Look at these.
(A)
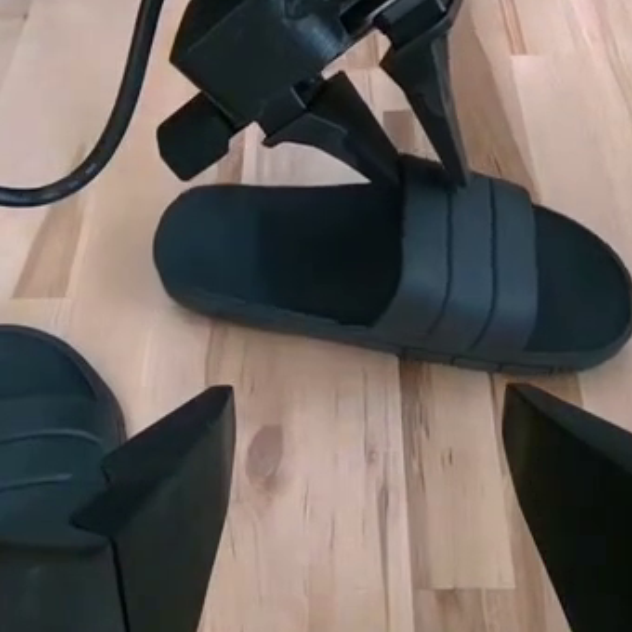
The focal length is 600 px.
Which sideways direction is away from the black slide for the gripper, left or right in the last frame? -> Left
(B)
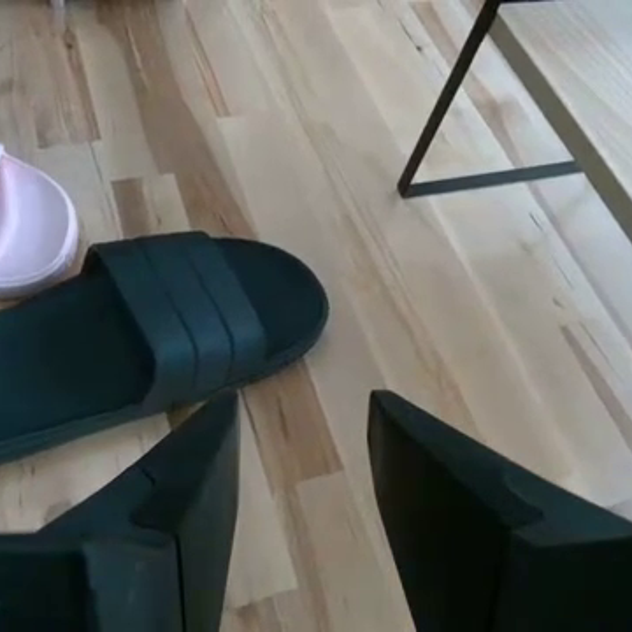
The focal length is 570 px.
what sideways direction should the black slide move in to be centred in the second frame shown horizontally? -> Right
